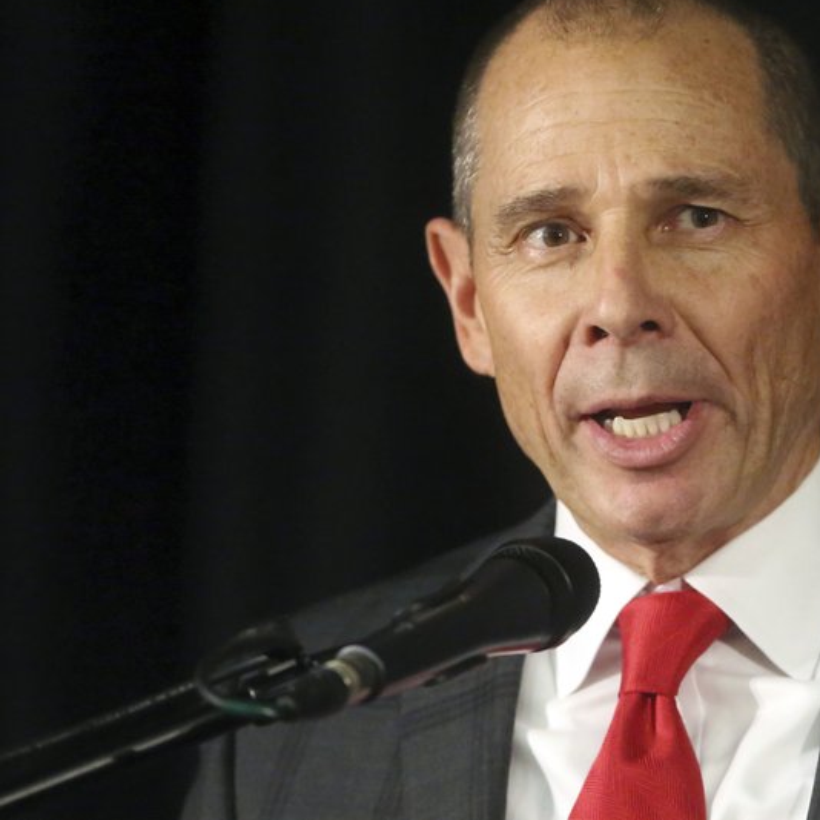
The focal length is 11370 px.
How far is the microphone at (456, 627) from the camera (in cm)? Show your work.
Edges: (271, 687), (599, 588)
Actual span parallel to the image plane: about 12.9 cm
Span in pixels = sqrt((599 - 271)^2 + (687 - 588)^2) = 343 px
Distance = focal length * actual span / span in pixels = 11370 * 12.9 / 343 = 427.6 cm
